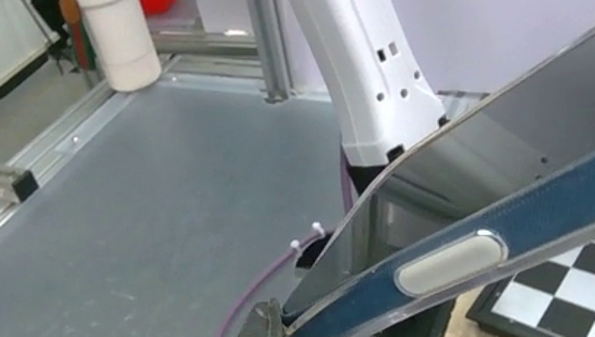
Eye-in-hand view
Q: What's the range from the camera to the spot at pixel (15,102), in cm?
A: 295.3 cm
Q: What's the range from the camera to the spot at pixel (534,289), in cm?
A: 49.0 cm
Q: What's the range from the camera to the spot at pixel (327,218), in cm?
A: 62.3 cm
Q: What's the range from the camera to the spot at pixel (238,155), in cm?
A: 74.2 cm
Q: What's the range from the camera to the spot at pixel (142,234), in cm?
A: 65.7 cm
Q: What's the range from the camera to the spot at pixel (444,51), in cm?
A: 74.8 cm
